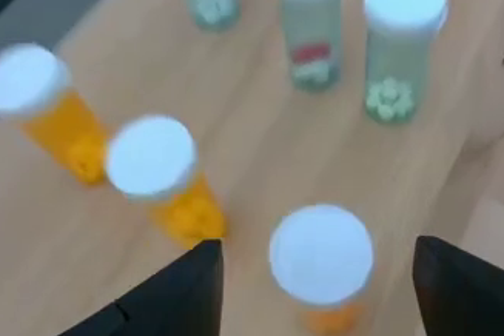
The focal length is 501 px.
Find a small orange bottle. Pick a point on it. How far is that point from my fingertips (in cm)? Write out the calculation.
Where the fingertips would meet: pixel (318, 261), depth ≈ 11.0 cm
Small orange bottle: pixel (321, 267), depth ≈ 12.7 cm
Ahead = object depth - fingertip depth = 12.7 - 11.0 = 1.7 cm
Right of the fingertips ≈ 0.3 cm
Down from the fingertips ≈ 0.5 cm
Total distance = √(ahead² + right² + down²) = √(1.7² + 0.3² + 0.5²) = 1.8 cm
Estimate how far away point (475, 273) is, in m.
0.085
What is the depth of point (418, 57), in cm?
17.8
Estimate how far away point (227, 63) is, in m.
0.236
